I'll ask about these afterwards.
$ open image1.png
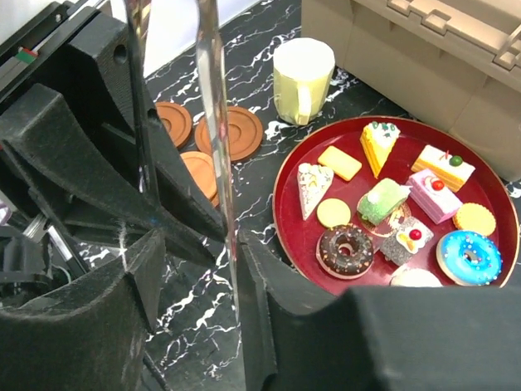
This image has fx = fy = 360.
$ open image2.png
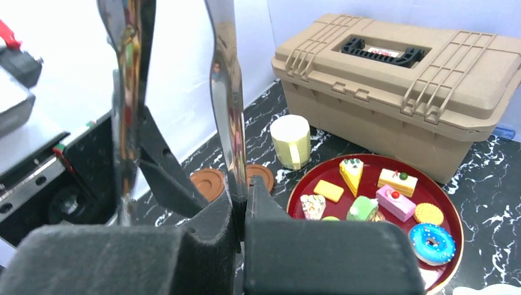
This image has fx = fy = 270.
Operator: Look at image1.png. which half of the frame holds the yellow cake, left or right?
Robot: right
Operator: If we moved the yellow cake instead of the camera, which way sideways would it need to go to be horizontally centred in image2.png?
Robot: left
